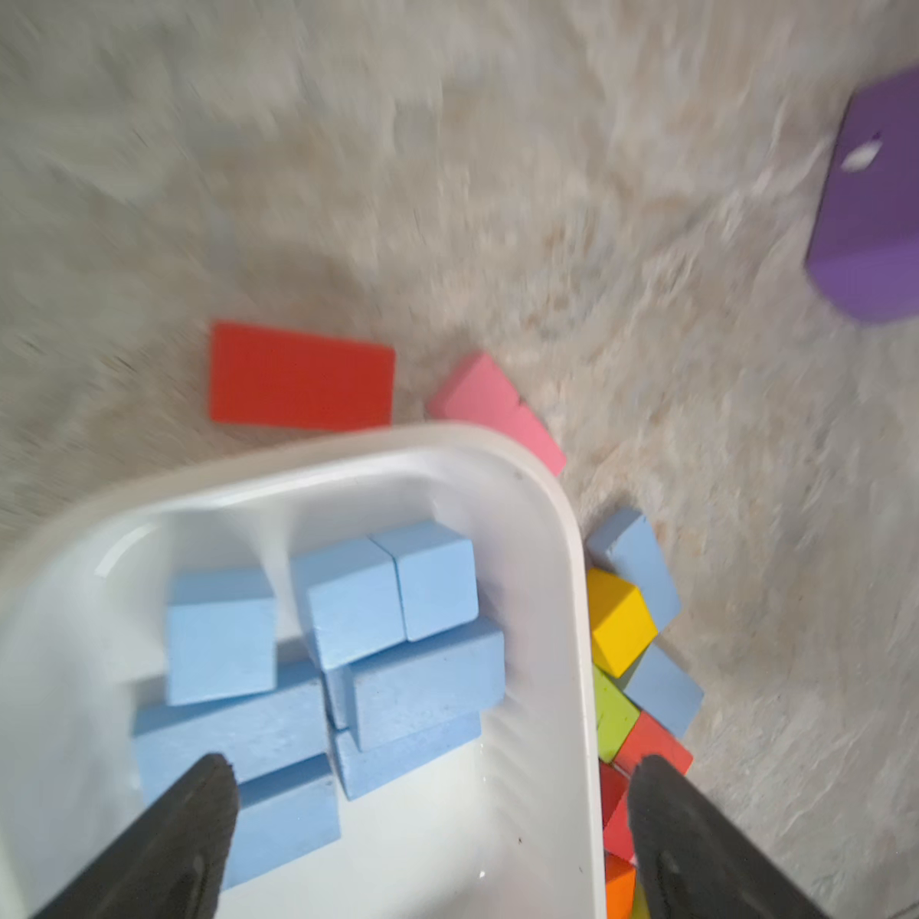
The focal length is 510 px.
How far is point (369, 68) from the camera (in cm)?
17.2
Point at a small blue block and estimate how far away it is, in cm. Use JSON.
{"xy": [345, 585], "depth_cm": 16.3}
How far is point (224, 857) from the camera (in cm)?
8.9
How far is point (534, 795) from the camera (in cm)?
20.9
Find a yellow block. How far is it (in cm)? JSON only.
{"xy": [621, 626], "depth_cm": 22.5}
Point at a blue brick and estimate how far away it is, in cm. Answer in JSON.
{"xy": [621, 544], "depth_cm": 23.4}
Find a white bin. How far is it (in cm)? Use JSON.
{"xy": [473, 837], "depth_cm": 24.0}
